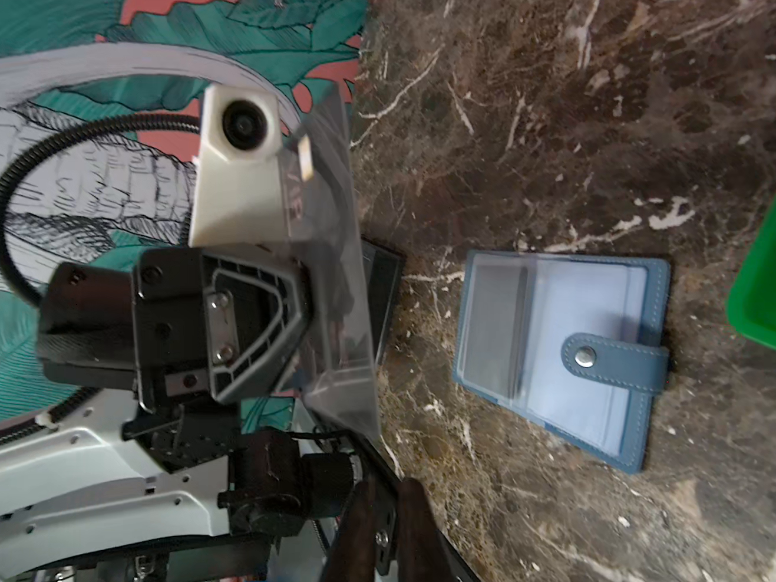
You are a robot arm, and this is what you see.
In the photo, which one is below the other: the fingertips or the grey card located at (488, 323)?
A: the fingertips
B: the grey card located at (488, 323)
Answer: A
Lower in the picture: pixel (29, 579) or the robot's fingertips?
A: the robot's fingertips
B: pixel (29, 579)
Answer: B
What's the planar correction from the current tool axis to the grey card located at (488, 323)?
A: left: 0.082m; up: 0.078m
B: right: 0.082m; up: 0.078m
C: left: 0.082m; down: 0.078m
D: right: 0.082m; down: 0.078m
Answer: D
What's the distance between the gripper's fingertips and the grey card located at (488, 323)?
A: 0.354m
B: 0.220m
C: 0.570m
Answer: B
